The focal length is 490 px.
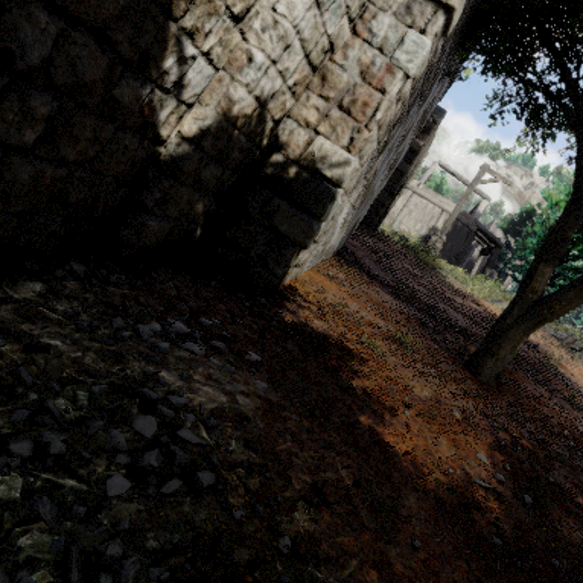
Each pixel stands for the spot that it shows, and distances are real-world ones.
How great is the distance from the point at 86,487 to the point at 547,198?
27408 mm

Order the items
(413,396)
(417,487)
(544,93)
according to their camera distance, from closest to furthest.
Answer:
(417,487)
(413,396)
(544,93)

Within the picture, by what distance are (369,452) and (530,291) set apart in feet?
15.2

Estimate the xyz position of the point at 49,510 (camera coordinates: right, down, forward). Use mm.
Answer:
(-935, 863, 2175)

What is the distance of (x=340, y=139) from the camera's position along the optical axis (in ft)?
18.5

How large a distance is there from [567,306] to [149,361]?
592cm

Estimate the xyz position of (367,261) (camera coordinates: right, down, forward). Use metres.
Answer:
(1.84, -0.73, 11.34)

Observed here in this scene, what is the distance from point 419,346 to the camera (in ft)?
23.5

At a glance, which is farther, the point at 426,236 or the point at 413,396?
the point at 426,236

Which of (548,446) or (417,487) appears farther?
(548,446)

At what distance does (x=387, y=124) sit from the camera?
6335mm

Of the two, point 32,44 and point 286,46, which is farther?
point 286,46

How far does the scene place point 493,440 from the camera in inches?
201

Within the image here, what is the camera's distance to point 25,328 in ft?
10.5

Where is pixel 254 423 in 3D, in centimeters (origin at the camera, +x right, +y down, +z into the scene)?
(-21, 86, 333)

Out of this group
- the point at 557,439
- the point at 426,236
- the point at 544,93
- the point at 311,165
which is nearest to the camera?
the point at 311,165

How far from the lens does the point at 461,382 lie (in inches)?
243

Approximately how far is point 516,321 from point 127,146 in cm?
574

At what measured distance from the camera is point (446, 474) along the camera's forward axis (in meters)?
3.98

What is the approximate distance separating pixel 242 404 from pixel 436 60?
574cm

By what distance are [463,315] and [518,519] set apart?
7567 mm

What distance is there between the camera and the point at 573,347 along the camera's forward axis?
15779 mm

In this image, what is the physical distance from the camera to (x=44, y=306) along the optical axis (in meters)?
3.52
